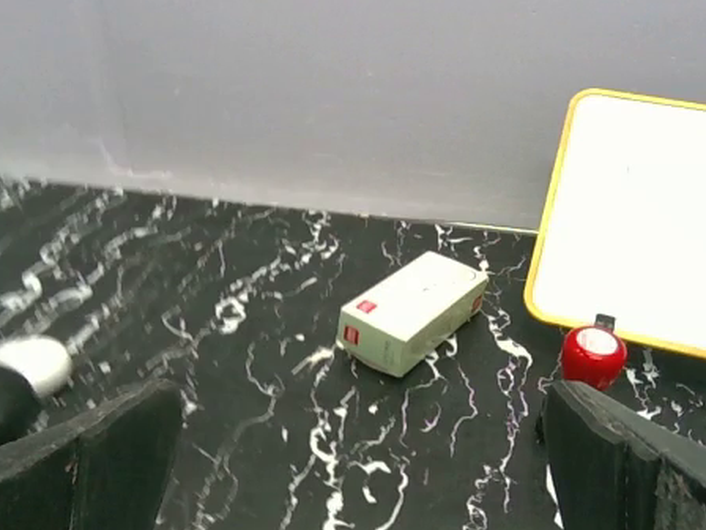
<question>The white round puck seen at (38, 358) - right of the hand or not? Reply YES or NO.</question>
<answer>NO</answer>
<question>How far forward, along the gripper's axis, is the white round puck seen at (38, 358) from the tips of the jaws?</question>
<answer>16.2 cm</answer>
